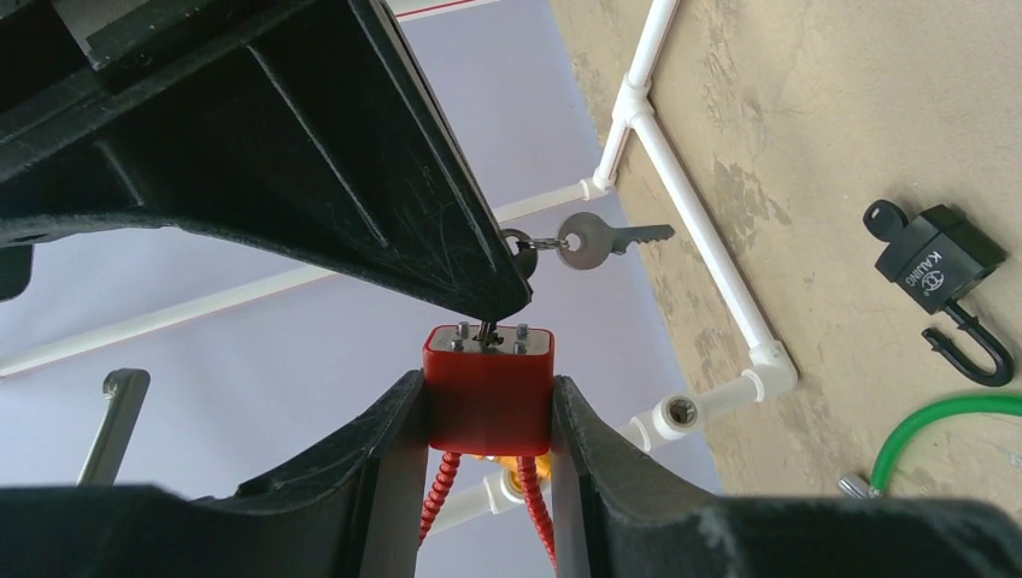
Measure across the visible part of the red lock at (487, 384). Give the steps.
True size: about 2.8 cm
Edges: (486, 454), (488, 346)
Apparent size = sqrt((488 - 486)^2 + (454 - 346)^2) = 108 px
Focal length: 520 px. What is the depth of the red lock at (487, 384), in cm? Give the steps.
Distance = focal length * true size / apparent size = 520 * 2.8 / 108 = 13.5 cm
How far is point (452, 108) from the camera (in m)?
0.83
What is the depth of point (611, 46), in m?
0.69
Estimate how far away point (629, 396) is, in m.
0.80
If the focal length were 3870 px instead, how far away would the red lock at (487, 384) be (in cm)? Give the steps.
Distance = focal length * true size / apparent size = 3870 * 2.8 / 108 = 100.3 cm
